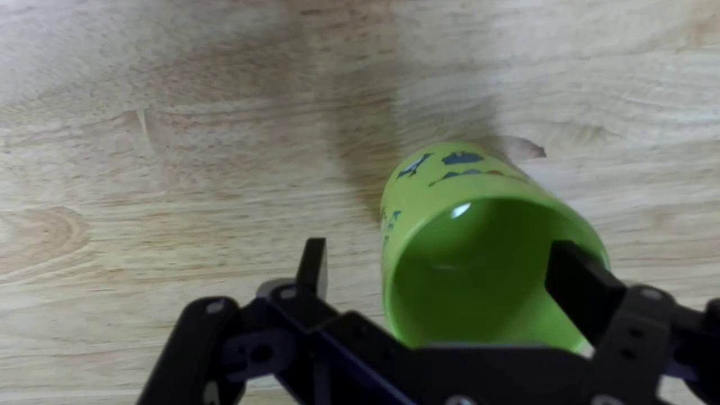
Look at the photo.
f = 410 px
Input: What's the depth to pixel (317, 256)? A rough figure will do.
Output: 5in
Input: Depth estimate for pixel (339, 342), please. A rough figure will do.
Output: 3in
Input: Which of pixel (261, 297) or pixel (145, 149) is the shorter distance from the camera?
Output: Pixel (261, 297)
